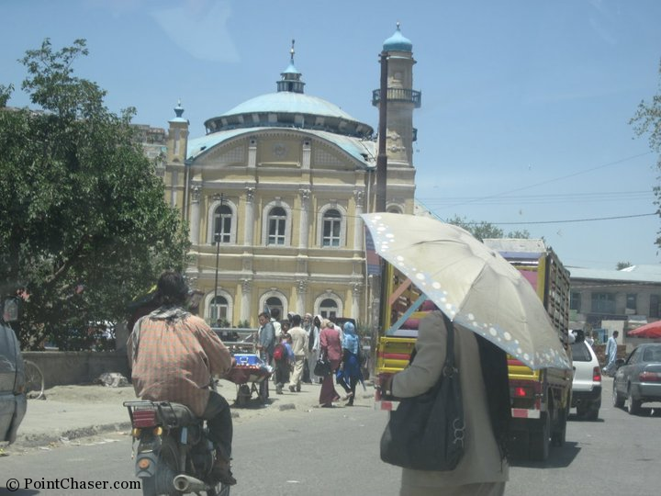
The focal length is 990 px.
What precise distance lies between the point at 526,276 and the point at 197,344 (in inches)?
265

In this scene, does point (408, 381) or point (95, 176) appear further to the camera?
point (95, 176)

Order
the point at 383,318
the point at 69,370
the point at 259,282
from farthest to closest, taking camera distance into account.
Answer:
the point at 259,282, the point at 69,370, the point at 383,318

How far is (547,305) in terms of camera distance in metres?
12.3

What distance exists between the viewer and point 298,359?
75.2 ft

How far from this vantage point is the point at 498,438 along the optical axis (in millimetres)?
5172

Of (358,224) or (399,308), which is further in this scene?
(358,224)

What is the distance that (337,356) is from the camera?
1958 centimetres

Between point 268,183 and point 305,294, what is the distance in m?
6.70

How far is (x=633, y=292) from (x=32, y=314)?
61.1m

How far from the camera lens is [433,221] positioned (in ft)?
19.0

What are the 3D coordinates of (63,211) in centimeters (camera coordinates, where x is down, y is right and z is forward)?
(-75, -554, 2066)

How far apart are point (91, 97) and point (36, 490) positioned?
14360 mm

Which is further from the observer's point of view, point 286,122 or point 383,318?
point 286,122

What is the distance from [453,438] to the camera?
4.91 meters

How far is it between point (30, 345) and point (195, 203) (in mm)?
33925

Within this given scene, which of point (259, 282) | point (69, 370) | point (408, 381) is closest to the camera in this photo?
point (408, 381)

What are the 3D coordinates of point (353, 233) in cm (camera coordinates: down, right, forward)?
(-82, 135, 5741)

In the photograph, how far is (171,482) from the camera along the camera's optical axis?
612cm

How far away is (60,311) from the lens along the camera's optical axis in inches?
947

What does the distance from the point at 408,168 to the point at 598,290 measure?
1052 inches

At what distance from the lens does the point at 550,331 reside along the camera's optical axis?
5.42 meters

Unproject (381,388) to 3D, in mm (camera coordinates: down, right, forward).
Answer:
(814, 296, 5781)
